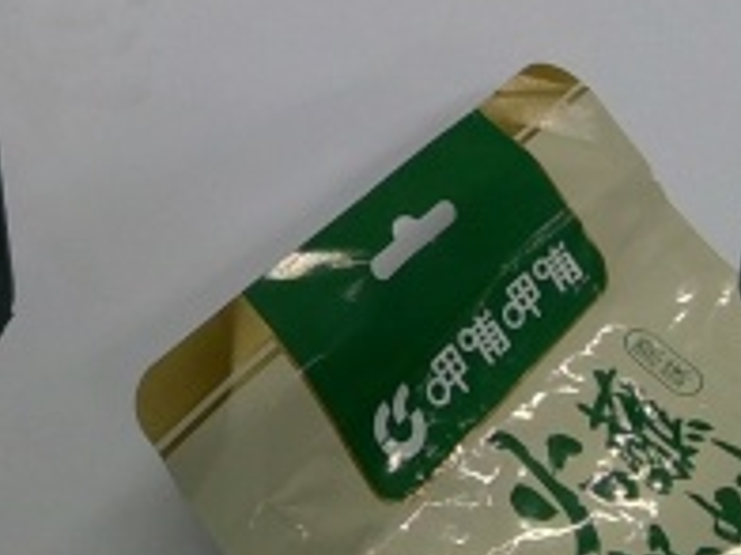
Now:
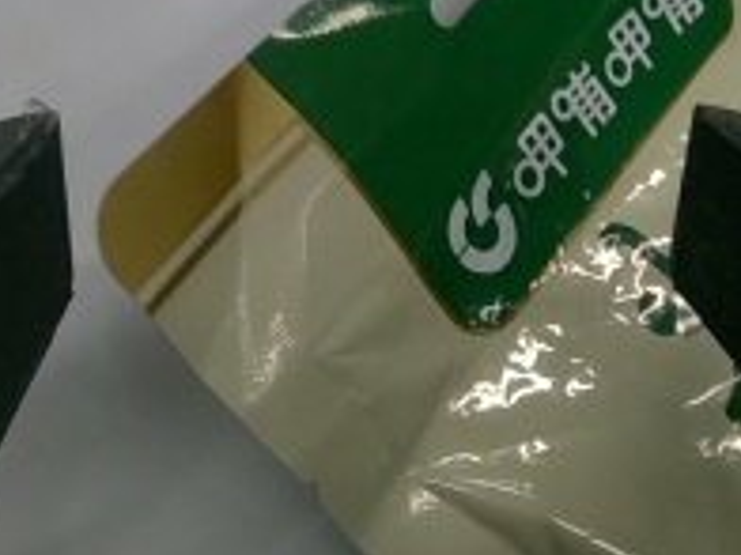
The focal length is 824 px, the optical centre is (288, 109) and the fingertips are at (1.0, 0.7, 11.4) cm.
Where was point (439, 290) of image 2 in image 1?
[363, 466]
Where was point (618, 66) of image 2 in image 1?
[513, 313]
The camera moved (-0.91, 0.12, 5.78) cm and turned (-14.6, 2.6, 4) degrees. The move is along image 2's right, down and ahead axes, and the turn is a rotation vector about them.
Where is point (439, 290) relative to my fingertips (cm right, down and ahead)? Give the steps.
Match in image 1: (363, 466)
Lens distortion: small
Corrected for the turn = (363, 466) rotated by (14.6, -2.6, -4) degrees = (337, 232)
Parallax in x = 337 − 439 = -102 px
Pixels from centre = 337 − 288 = 49 px
Depth = (focal length × move right − pixels from centre × move ahead) / parallax = (824 × (-0.91) − 49 × 5.78) / (-102) = (-749.84 − 283.22) / (-102) = -1033.06 / (-102) = 10.1 cm
Right of the camera = (x − centre x) × depth / focal length = (439 − 288) × 10.1 / 824 = 1.9 cm
Down from the camera = (y − centre y) × depth / focal length = (290 − 109) × 10.1 / 824 = 2.2 cm
Offset = (right, down, depth) − fingertips = (1.9, 2.2, 10.1) − (1.0, 0.7, 11.4) = (0.9, 1.5, -1.3) cm
Is that point where the fingertips would close? maybe
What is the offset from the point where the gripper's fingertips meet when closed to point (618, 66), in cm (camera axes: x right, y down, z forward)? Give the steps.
Match in image 1: (513, 313)
Lens distortion: small
Corrected for the turn = (513, 313) rotated by (14.6, -2.6, -4) degrees = (474, 84)
Parallax in x = 474 − 618 = -144 px
Pixels from centre = 474 − 288 = 186 px
Depth = (focal length × move right − pixels from centre × move ahead) / parallax = (824 × (-0.91) − 186 × 5.78) / (-144) = (-749.84 − 1075.08) / (-144) = -1824.92 / (-144) = 12.7 cm
Right of the camera = (x − centre x) × depth / focal length = (618 − 288) × 12.7 / 824 = 5.1 cm
Down from the camera = (y − centre y) × depth / focal length = (66 − 109) × 12.7 / 824 = -0.7 cm
Offset = (right, down, depth) − fingertips = (5.1, -0.7, 12.7) − (1.0, 0.7, 11.4) = (4.1, -1.4, 1.3) cm
Is that point where the fingertips would close? no
